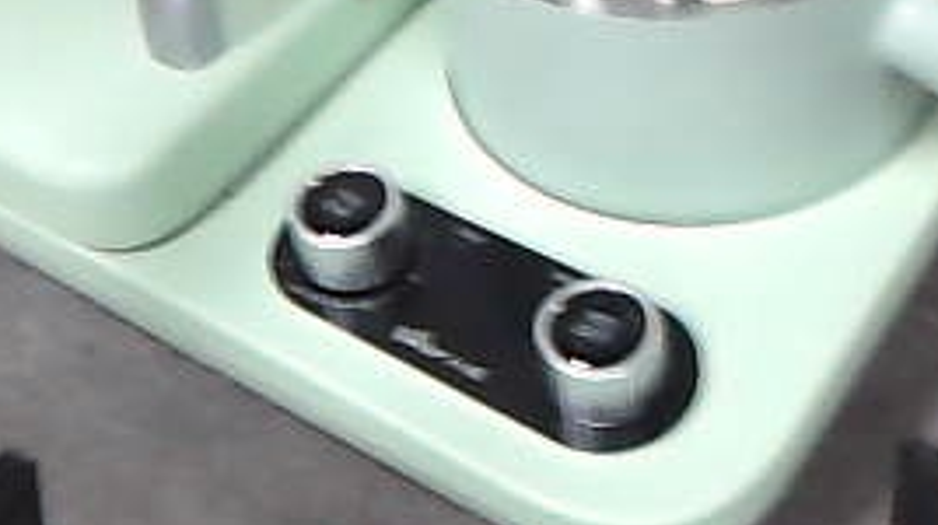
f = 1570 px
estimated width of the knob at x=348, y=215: 0.033m
